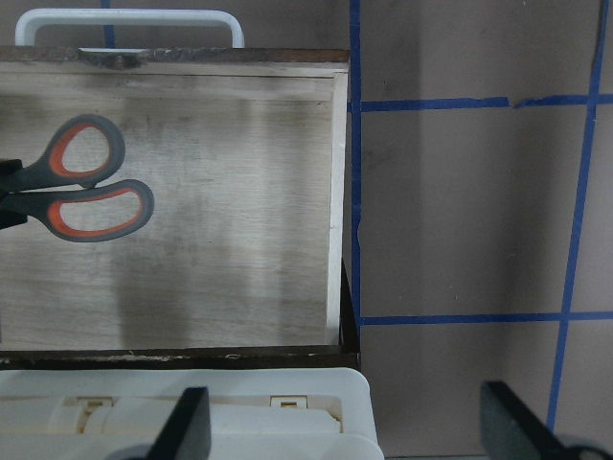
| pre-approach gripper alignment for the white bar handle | Left by 8.3 inches, up by 7.6 inches. |
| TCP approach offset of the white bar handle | 7.0 inches. |
